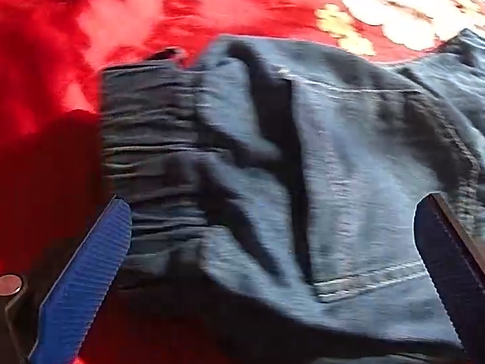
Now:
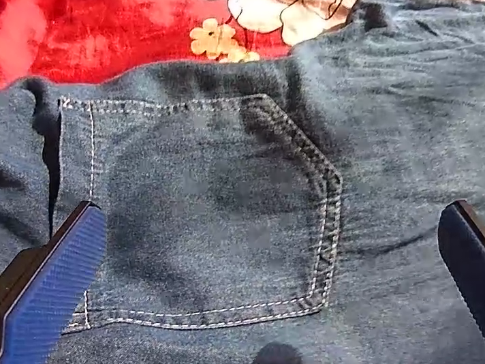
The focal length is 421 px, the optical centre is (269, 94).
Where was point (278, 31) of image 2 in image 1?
[381, 26]
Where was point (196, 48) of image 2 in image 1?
[322, 26]
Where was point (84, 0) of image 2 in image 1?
out of view
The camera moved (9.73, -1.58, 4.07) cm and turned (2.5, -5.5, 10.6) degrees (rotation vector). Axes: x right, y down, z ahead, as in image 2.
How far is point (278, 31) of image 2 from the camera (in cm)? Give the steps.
In image 1: (381, 26)
Lens distortion: small
Corrected for the turn = (381, 26) rotated by (-2.5, 5.5, -10.6) degrees = (411, 19)
Disparity in x = 411 - 278 = 133 px
Pixels from centre = 411 - 269 = 142 px
Depth = (focal length * move right - pixels from centre * move ahead) / disparity = (421 * 9.73 - 142 * 4.07) / 133 = (4096.33 - 577.94) / 133 = 3518.39 / 133 = 26.5 cm
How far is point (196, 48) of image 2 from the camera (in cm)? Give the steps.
In image 1: (322, 26)
Lens distortion: small
Corrected for the turn = (322, 26) rotated by (-2.5, 5.5, -10.6) degrees = (351, 31)
Disparity in x = 351 - 196 = 155 px
Pixels from centre = 351 - 269 = 82 px
Depth = (focal length * move right - pixels from centre * move ahead) / disparity = (421 * 9.73 - 82 * 4.07) / 155 = (4096.33 - 333.74) / 155 = 3762.59 / 155 = 24.3 cm
